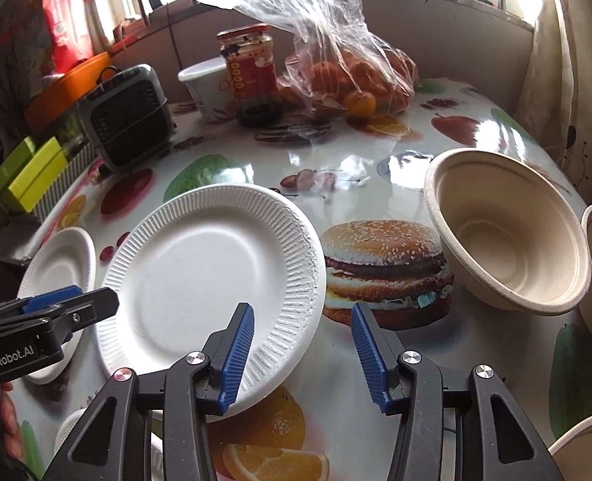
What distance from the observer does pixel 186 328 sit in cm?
14.4

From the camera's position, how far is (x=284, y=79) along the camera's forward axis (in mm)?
317

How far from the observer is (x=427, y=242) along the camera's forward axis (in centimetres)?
16.4

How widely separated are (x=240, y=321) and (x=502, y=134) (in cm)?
37.3

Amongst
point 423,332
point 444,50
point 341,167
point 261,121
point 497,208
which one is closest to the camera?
point 423,332

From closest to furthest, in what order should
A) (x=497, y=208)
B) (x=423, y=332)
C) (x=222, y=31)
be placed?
(x=423, y=332)
(x=497, y=208)
(x=222, y=31)

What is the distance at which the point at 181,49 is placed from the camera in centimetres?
42.5

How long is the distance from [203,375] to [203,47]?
624 mm

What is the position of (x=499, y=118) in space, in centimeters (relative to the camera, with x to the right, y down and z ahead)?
(30.2, -18.4, 25.8)

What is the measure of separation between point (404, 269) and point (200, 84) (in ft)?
1.103

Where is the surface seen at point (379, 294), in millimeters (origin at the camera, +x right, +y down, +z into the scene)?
(50, 32, 146)

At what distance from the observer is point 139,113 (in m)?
0.256

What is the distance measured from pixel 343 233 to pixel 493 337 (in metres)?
0.126

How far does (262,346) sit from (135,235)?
0.146 meters

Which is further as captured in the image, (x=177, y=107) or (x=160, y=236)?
(x=177, y=107)

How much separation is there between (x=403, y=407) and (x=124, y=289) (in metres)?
0.195

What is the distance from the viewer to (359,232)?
0.584 feet

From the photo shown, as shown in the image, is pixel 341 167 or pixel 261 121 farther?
pixel 261 121

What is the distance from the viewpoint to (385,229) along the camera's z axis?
0.176 m

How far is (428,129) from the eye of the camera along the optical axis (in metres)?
0.264

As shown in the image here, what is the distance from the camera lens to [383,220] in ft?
0.596

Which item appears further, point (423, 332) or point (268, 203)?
point (268, 203)

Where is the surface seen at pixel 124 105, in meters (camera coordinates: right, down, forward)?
(-0.218, -0.171, 0.235)
